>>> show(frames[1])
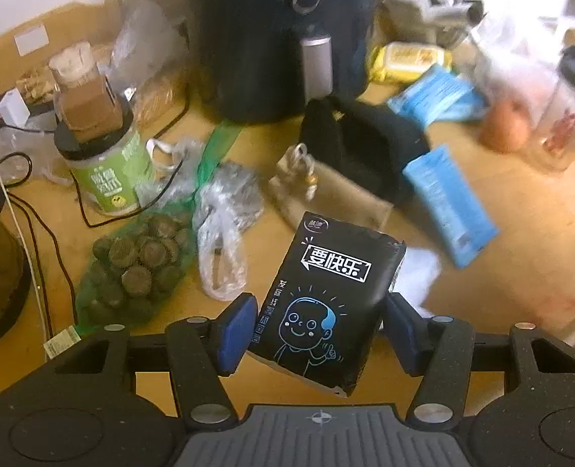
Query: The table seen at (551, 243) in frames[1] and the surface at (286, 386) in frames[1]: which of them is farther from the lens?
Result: the table seen at (551, 243) in frames[1]
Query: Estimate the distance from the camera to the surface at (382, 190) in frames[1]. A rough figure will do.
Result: ~364 mm
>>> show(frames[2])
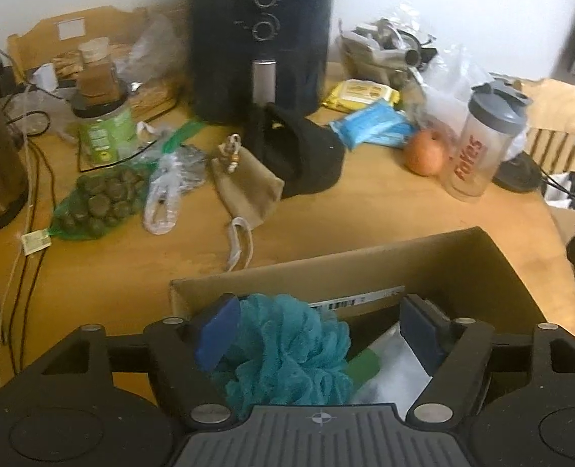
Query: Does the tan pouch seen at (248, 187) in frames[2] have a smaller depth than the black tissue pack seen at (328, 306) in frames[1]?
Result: no
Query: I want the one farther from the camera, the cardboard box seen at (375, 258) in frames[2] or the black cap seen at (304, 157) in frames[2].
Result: the black cap
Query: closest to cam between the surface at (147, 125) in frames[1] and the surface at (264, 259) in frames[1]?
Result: the surface at (264, 259) in frames[1]
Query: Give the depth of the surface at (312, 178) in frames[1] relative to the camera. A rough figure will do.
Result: ~352 mm
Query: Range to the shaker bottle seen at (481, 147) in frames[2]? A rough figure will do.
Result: ~464 mm
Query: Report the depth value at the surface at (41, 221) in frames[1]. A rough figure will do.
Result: ~422 mm
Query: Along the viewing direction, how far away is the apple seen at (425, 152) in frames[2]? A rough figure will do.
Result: ~544 mm
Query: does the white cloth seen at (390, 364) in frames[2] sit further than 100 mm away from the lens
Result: yes
